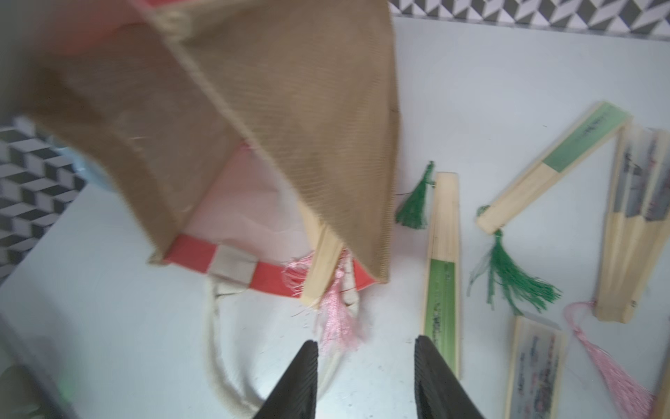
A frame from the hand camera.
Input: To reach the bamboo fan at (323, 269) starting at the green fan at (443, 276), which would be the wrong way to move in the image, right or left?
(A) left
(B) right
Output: B
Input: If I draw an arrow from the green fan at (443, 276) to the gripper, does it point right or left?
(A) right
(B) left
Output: B
